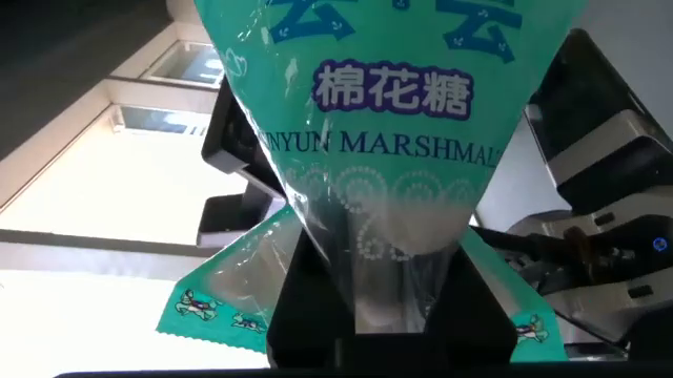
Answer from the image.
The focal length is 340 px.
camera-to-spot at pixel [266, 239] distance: 0.102 m
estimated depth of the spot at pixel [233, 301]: 0.099 m
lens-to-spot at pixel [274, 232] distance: 0.103 m
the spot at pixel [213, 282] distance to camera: 0.100 m
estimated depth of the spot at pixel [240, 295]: 0.099 m
